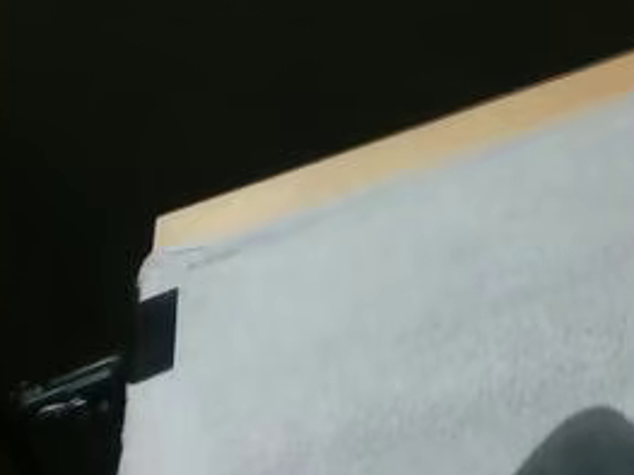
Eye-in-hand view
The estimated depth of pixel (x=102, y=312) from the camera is 1465mm.
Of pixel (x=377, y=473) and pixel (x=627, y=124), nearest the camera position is pixel (x=377, y=473).
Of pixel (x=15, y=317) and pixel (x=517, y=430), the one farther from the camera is pixel (x=15, y=317).
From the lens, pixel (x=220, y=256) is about 967mm away.
